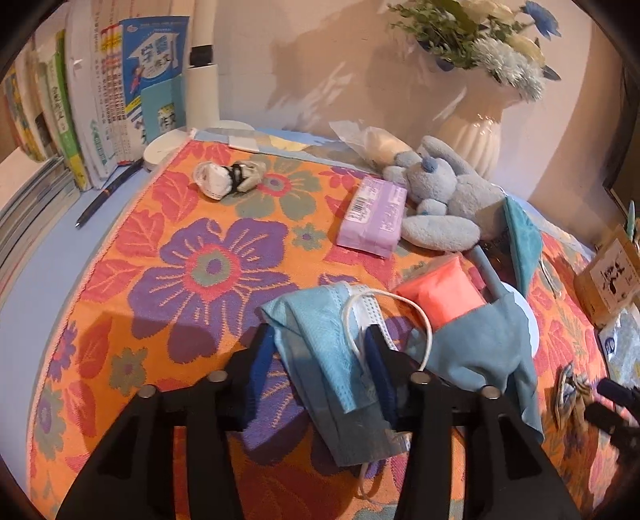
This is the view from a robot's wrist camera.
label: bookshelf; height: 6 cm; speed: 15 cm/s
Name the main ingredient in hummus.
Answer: chickpeas
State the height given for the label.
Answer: 6 cm
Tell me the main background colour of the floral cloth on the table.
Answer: The floral cloth is mainly orange.
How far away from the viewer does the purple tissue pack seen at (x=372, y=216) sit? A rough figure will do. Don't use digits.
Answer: seventeen centimetres
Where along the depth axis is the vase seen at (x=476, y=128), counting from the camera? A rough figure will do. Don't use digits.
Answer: twenty-one centimetres
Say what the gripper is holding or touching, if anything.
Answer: a blue face mask
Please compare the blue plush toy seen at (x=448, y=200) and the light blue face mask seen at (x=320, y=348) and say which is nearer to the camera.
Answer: the light blue face mask
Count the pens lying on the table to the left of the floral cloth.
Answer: There is one pen there.
